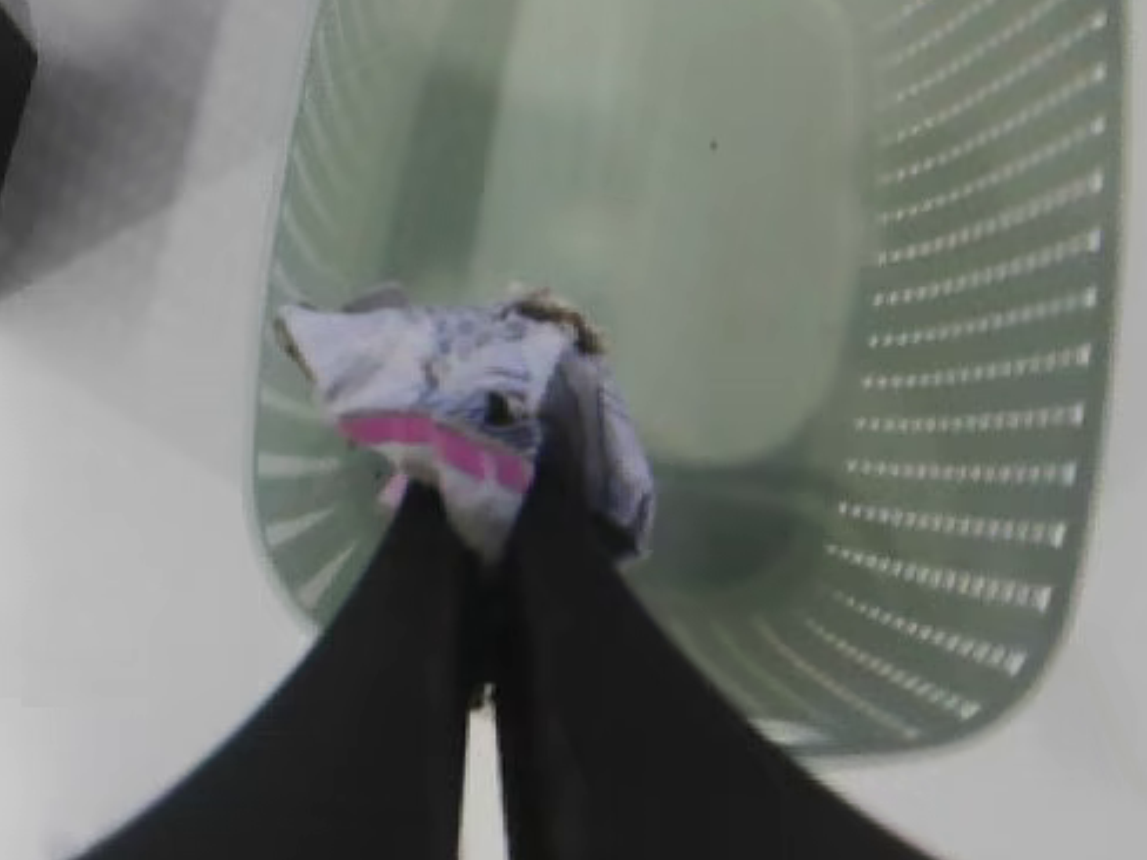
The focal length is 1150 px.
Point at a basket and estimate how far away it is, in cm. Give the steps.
Position in the image: (1047, 332)
Opposite edges: (274, 230), (1120, 258)
Size in the image = √((1120 − 274)² + (258 − 230)²) = 846 px
True size ≈ 15.7 cm
Depth = focal length × true size ÷ size in the image = 1150 × 15.7 ÷ 846 = 21.3 cm
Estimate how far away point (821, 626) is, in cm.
26.4
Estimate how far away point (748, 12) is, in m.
0.32
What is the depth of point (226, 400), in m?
0.28
